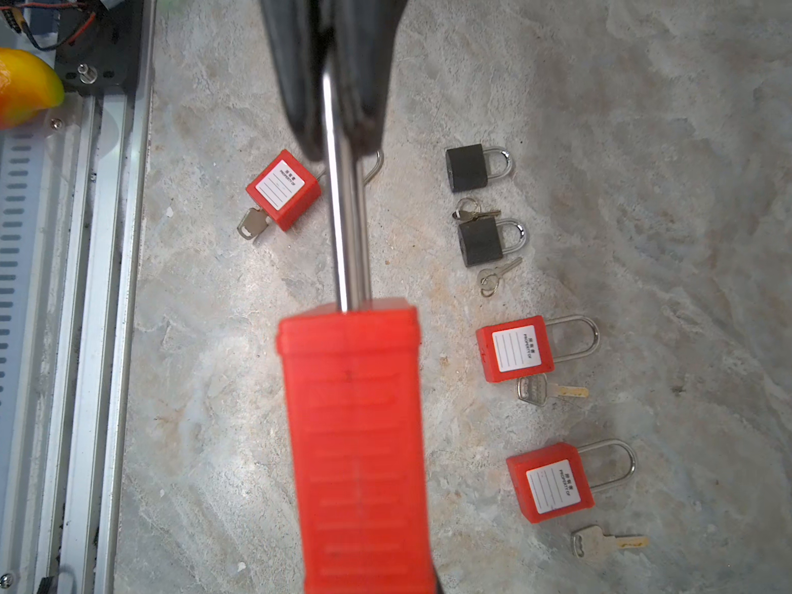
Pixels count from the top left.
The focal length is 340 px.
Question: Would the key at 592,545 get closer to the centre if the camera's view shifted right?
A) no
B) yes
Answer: B

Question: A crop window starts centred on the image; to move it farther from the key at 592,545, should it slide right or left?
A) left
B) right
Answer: A

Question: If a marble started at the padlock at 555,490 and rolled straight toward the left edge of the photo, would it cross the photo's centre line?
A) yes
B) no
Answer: A

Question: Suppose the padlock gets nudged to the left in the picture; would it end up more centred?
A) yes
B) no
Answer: A

